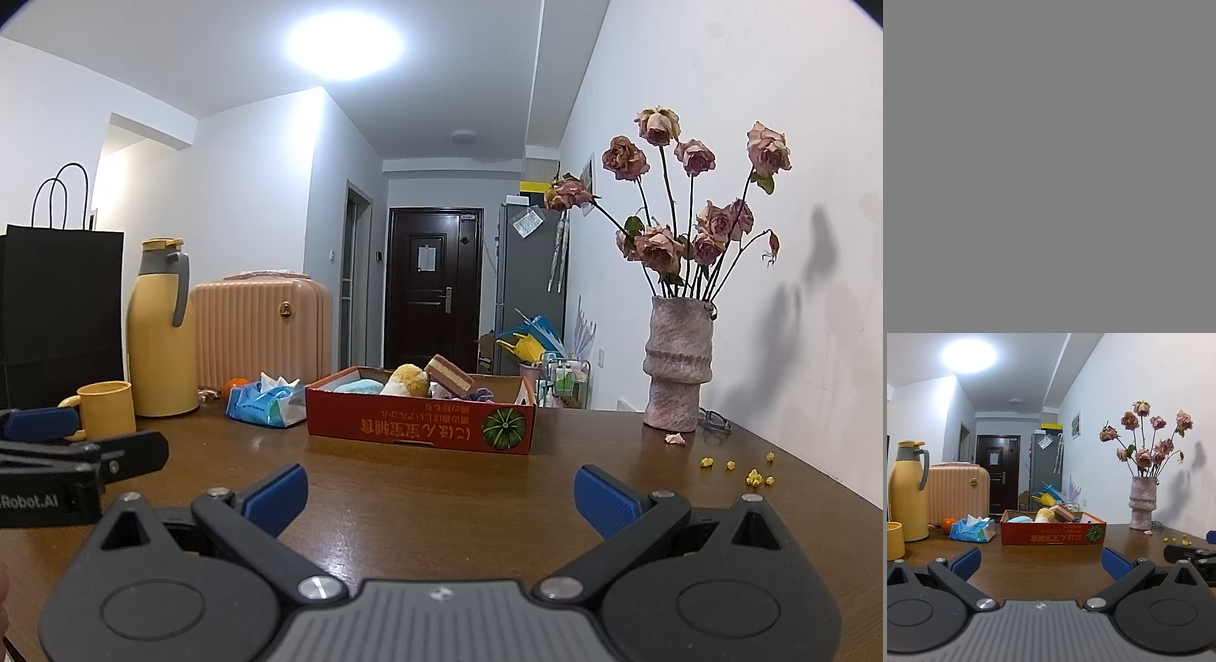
Q1. farther from camera: point (937, 404) or the pink-brown layered sponge at pixel (1063, 511)?
A1. point (937, 404)

Q2. farther from camera: the red cardboard box at pixel (1053, 534) or point (946, 374)?
A2. point (946, 374)

Q3. farther from camera: point (941, 427) or the yellow plush at pixel (1045, 515)?
A3. point (941, 427)

